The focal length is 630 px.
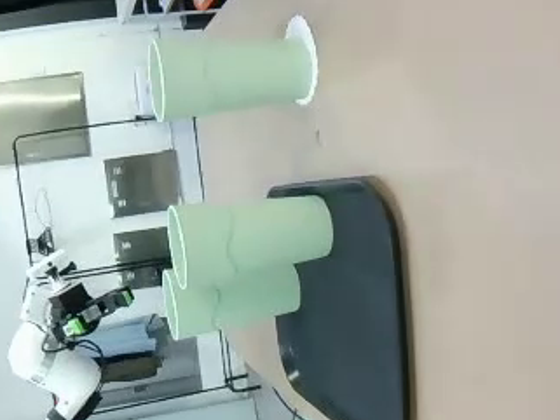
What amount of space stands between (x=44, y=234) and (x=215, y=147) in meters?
3.315

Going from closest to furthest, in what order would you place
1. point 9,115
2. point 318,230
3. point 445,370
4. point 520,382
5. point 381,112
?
point 520,382 → point 445,370 → point 381,112 → point 318,230 → point 9,115

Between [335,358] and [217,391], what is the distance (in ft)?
12.999

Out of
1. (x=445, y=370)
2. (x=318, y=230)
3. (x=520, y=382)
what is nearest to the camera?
(x=520, y=382)

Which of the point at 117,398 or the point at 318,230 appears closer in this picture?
the point at 318,230

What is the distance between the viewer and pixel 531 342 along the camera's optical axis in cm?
37.1

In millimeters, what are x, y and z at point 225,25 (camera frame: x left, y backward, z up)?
(76, -931, 281)

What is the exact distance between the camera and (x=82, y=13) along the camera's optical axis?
422.1 centimetres

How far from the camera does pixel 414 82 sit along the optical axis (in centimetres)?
47.5

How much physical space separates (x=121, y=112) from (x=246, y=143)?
3.577m

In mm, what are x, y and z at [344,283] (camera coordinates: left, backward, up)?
(-65, -632, -73)

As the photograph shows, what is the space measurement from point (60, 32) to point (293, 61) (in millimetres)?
4001

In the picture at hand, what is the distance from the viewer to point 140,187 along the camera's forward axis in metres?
4.328

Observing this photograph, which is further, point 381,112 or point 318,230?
point 318,230

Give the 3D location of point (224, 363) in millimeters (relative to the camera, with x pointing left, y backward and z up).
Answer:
(404, -4534, -1123)

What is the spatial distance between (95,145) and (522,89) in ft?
13.563

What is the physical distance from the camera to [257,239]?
24.27 inches

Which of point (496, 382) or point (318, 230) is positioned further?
point (318, 230)

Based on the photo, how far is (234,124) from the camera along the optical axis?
3.150 ft

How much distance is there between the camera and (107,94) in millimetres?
4260

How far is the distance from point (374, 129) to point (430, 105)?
96 mm

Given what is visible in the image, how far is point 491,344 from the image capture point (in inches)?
16.28

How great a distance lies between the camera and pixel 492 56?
37.9 centimetres
